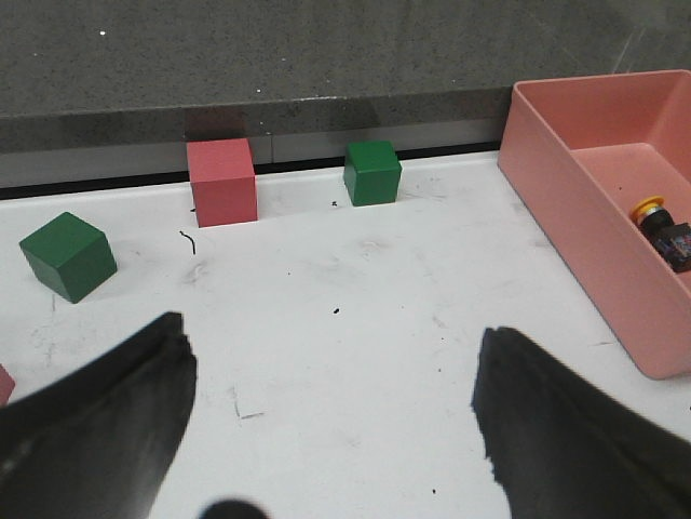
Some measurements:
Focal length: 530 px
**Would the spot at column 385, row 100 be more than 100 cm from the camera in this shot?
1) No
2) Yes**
1

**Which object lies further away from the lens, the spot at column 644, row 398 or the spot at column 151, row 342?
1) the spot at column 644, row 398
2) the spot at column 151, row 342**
1

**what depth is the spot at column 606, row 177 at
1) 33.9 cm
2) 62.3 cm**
2

